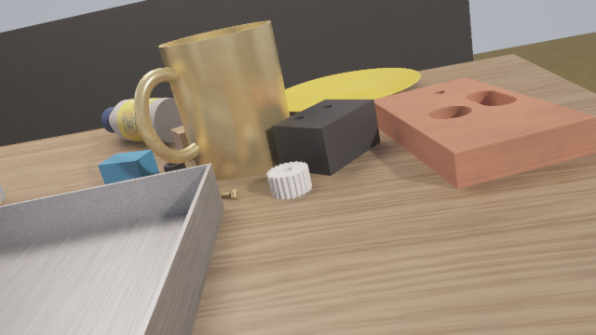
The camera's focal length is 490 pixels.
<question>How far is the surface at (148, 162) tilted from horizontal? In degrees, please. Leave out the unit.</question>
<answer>90</answer>
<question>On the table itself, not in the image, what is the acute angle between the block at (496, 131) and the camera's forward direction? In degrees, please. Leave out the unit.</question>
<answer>5</answer>
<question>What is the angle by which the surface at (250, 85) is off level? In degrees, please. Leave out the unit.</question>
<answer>89</answer>
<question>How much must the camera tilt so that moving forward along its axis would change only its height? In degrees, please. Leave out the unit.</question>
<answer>70</answer>
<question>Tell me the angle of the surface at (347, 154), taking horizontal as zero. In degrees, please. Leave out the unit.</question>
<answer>90</answer>
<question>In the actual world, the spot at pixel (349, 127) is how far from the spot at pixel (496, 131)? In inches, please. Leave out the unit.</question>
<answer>4</answer>
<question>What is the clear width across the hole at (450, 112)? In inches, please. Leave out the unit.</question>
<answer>1</answer>
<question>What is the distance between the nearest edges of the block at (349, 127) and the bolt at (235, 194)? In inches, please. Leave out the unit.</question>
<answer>2</answer>
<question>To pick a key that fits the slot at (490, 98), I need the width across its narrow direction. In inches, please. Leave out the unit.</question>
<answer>1</answer>
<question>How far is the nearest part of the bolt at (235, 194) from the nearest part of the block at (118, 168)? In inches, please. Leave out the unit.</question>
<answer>3</answer>
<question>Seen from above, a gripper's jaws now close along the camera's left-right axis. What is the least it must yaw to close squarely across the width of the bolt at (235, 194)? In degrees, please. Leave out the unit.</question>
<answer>67</answer>
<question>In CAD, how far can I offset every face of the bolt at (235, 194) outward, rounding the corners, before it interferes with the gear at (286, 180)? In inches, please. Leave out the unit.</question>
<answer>1</answer>
